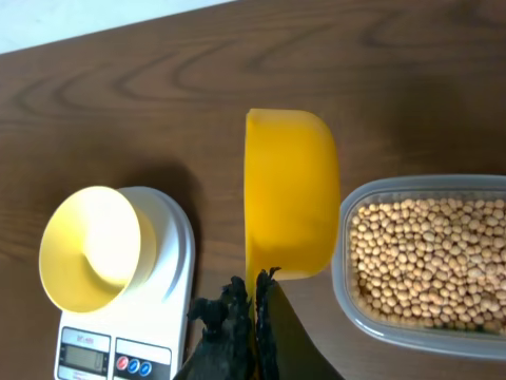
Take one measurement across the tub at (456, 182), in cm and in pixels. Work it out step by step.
Real span ≈ 12.2 cm
Edges: (457, 175), (457, 355)
Span in the image = 355 - 175 = 180 px
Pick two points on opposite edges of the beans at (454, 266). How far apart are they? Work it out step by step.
Real span ≈ 9.3 cm
Edges: (454, 327), (456, 200)
Span in the image = sqrt((456 - 454)^2 + (327 - 200)^2) = 127 px
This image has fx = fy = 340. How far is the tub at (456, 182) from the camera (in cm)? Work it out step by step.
Depth = focal length * real span / span in the image = 340 * 12.2 / 180 = 23.0 cm
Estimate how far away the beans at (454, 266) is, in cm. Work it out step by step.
Depth = focal length * real span / span in the image = 340 * 9.3 / 127 = 24.9 cm
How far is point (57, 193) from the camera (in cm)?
46.4
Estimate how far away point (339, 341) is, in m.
0.307
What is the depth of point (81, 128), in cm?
48.2
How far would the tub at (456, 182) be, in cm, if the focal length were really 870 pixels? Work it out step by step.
Depth = focal length * real span / span in the image = 870 * 12.2 / 180 = 59.0 cm
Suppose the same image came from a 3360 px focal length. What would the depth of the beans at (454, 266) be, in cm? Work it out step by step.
Depth = focal length * real span / span in the image = 3360 * 9.3 / 127 = 246.0 cm
